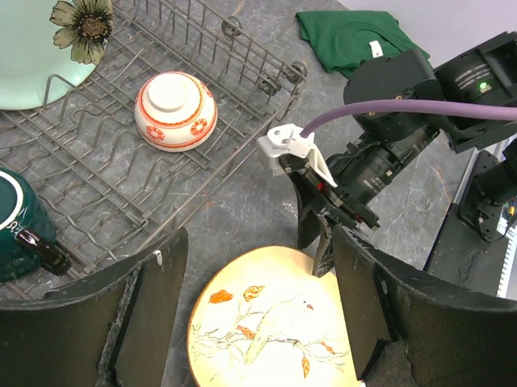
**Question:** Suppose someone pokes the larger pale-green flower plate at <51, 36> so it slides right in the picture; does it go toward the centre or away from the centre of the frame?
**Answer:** Toward the centre.

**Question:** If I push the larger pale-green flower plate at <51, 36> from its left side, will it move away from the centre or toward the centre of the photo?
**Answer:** Toward the centre.

